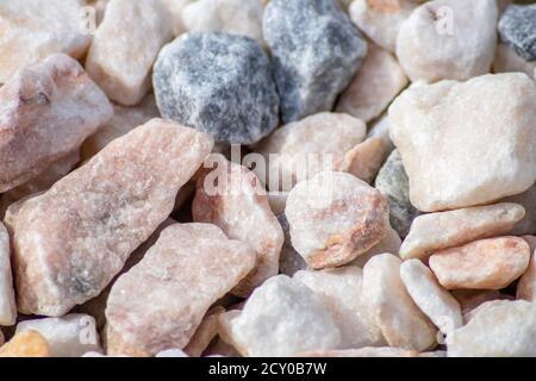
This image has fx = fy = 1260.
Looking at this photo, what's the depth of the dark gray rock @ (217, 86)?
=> 20.8cm.
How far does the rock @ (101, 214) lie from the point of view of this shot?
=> 19.4cm.
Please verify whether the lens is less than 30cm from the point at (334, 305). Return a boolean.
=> True
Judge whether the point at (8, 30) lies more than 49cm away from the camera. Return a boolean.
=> False
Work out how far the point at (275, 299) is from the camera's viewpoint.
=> 18.2cm.
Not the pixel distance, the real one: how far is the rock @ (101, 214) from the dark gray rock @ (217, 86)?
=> 3.0cm.
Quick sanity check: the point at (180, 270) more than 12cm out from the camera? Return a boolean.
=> True
